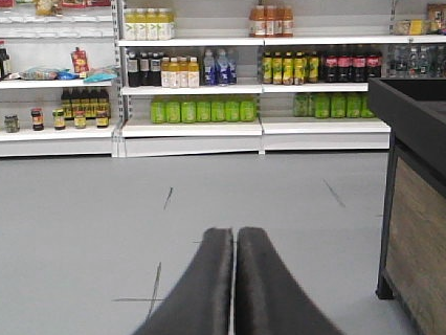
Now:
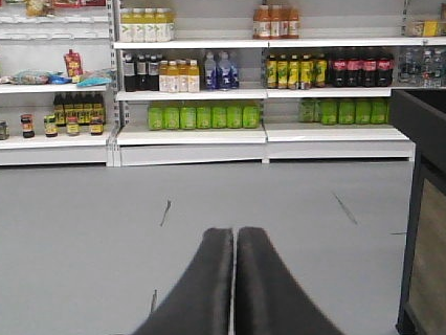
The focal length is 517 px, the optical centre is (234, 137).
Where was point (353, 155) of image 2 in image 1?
[344, 146]
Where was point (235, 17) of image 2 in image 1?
[232, 16]
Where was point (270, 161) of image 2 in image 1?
[266, 152]
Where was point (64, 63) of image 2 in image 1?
[71, 60]
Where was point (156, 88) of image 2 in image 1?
[158, 83]
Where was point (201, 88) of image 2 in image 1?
[201, 83]
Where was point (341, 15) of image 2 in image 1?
[333, 14]
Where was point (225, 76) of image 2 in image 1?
[223, 73]
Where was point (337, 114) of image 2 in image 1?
[329, 108]
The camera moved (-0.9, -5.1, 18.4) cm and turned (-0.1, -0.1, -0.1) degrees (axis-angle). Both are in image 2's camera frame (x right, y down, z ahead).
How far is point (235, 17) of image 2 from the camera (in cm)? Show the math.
In image 1: (232, 16)
Lens distortion: small
Corrected for the turn = (232, 16) rotated by (0.1, 0.1, 0.1) degrees = (233, 15)
Shift in x = 233 − 235 = -2 px, too small to triangulate
Depth by eye ≈ 315.6 cm
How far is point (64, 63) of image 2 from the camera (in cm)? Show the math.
In image 1: (71, 60)
Lens distortion: small
Corrected for the turn = (71, 60) rotated by (0.1, 0.1, 0.1) degrees = (72, 59)
Shift in x = 72 − 64 = 8 px, too small to triangulate
Depth by eye ≈ 307.8 cm
